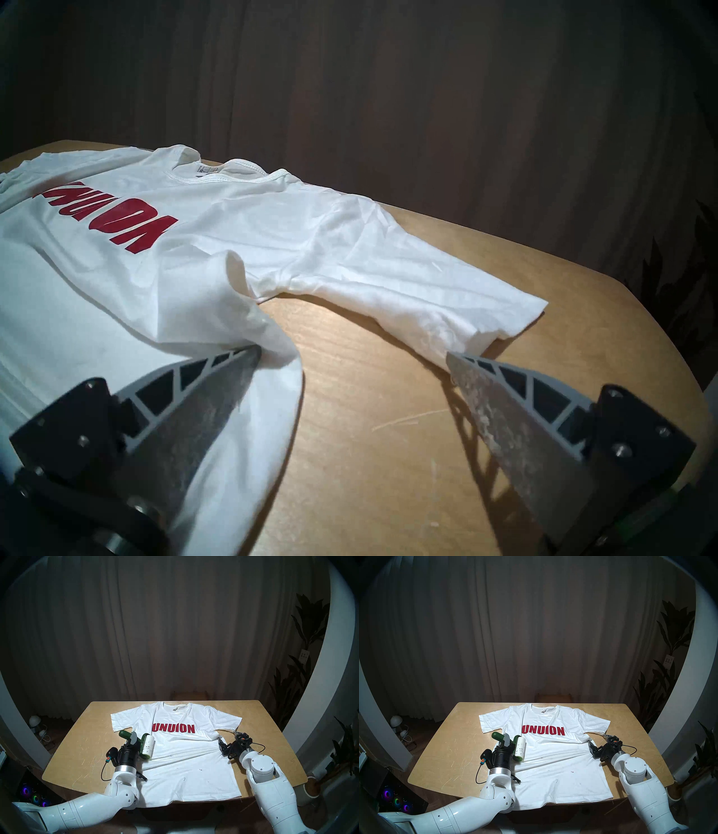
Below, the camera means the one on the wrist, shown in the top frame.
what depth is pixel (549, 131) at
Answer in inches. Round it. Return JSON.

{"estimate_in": 28}

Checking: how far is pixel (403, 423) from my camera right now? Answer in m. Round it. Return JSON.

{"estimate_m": 0.11}

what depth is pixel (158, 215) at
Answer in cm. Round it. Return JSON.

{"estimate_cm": 21}

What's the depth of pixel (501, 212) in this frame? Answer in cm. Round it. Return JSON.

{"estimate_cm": 87}

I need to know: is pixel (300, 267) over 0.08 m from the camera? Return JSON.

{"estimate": true}

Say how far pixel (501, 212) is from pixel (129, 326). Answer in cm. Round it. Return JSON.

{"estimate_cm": 99}

